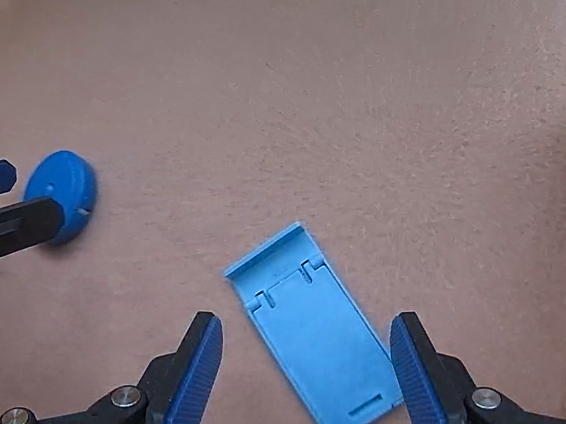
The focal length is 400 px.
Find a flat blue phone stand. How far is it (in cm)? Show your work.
Location: (314, 327)
Edges: (275, 360), (358, 306)
Apparent size = sqrt((358 - 275)^2 + (360 - 306)^2) = 99 px
Actual size ≈ 3.7 cm
Distance = focal length * actual size / apparent size = 400 * 3.7 / 99 = 14.9 cm
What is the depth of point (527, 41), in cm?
15.9
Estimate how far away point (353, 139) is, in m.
0.16
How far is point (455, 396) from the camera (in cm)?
7.5
